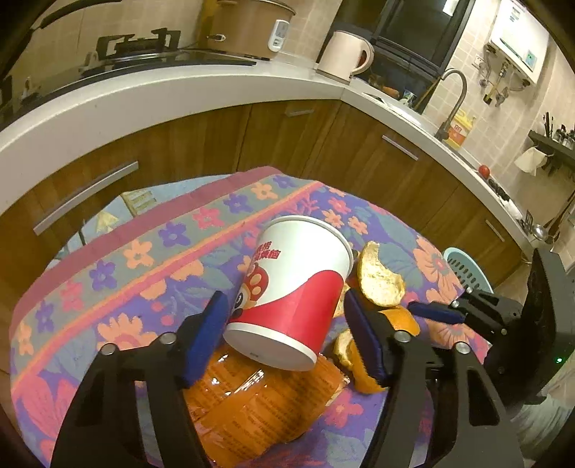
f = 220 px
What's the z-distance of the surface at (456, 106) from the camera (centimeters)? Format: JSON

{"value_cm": 68.1}

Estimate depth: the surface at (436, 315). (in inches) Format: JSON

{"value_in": 6.4}

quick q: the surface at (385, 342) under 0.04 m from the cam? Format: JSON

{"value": false}

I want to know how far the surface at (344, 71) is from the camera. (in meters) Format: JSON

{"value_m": 0.702}

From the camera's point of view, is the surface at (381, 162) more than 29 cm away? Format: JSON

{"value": true}

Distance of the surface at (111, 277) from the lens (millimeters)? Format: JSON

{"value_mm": 135}

